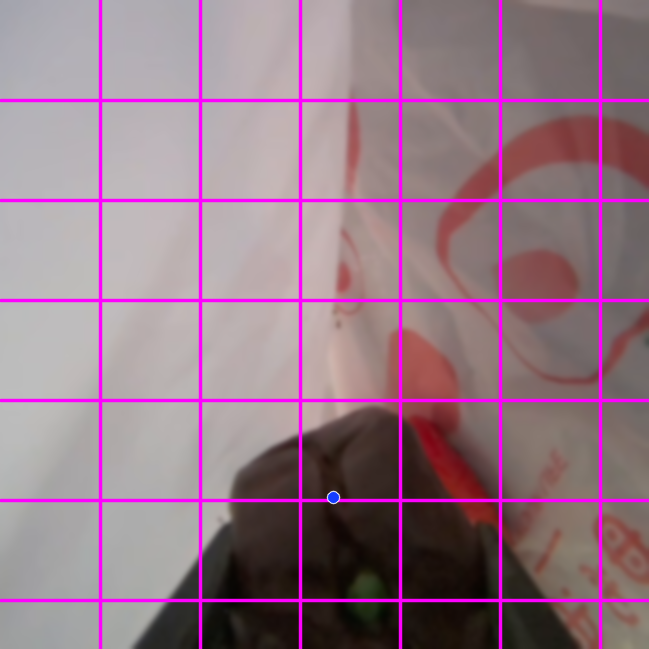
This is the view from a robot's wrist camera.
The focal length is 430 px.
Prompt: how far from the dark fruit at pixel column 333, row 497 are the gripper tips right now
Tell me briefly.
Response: Around 30 millimeters, I'd say.

